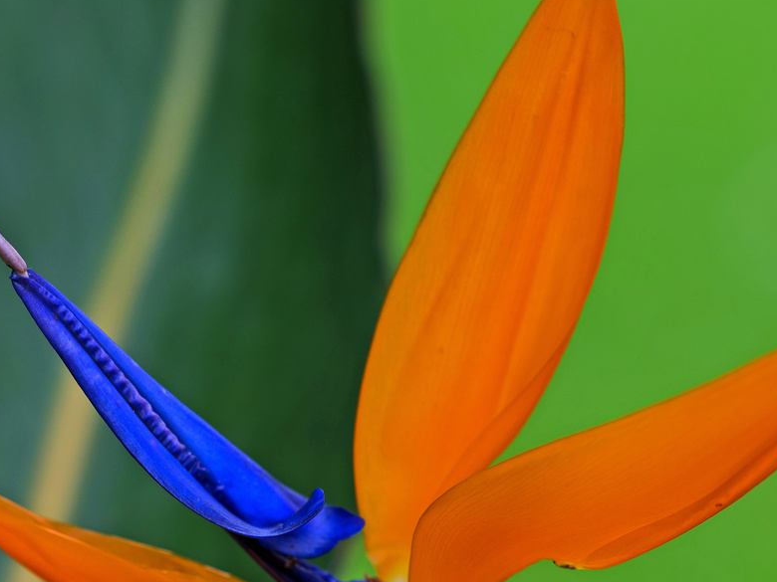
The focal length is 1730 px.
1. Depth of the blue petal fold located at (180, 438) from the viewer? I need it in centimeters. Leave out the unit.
25
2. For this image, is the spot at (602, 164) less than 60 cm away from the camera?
Yes
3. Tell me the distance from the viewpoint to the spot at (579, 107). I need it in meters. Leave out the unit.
0.24
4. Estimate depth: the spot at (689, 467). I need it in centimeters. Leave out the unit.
23
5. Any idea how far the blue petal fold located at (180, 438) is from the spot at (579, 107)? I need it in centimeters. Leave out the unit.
7
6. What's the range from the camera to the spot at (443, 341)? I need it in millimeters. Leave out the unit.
255
